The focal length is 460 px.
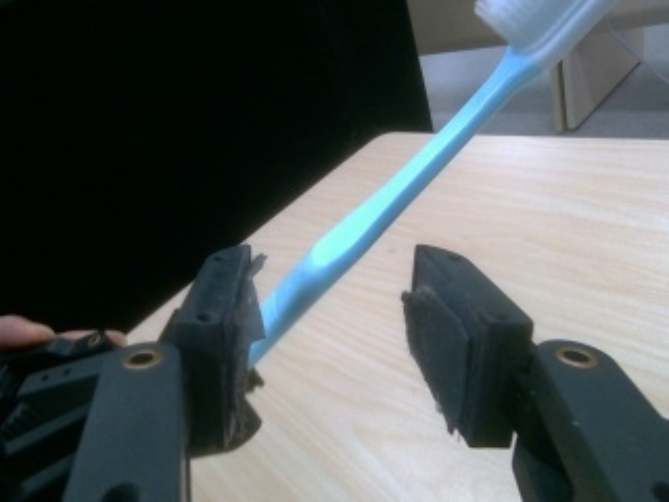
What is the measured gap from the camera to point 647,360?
0.856 feet

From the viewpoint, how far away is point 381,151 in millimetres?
582

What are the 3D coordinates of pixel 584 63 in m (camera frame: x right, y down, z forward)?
(0.804, -0.607, 1.544)

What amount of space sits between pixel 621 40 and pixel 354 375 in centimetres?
180.4

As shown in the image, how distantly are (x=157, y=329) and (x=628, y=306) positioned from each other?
1.233 feet

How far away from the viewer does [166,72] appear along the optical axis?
0.980 meters

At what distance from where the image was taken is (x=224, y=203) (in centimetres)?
114.9

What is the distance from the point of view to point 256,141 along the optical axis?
120.1 centimetres

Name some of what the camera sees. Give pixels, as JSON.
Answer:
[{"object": "toothbrush", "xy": [414, 174]}]

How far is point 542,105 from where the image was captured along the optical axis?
6.093 ft

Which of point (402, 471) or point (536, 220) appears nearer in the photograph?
point (402, 471)

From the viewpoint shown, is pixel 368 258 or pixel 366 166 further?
pixel 366 166

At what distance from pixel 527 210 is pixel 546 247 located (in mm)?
53

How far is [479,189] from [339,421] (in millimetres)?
261

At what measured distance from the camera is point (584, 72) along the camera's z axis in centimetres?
155.9

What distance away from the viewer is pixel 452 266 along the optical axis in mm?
88

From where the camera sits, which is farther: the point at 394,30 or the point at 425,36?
the point at 425,36

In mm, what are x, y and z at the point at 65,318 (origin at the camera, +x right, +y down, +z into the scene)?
(-560, 142, 897)
